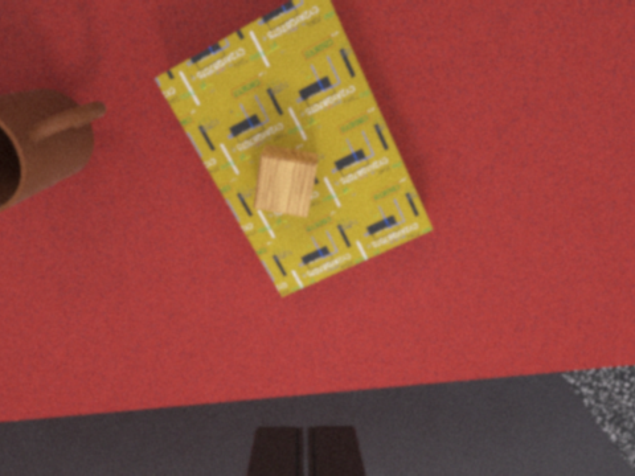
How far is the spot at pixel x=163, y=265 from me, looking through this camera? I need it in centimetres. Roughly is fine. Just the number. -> 44
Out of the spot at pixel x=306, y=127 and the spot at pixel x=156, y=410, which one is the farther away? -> spot at pixel x=156, y=410
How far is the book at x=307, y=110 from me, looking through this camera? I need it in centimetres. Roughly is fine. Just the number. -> 35
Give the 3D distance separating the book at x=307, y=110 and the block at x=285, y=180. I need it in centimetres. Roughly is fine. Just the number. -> 6
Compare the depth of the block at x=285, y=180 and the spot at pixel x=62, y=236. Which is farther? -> spot at pixel x=62, y=236
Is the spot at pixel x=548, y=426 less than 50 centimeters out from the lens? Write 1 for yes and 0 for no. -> 0
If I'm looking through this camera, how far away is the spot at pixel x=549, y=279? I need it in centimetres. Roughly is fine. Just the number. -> 44
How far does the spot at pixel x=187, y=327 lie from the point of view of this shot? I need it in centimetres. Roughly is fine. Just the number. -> 46
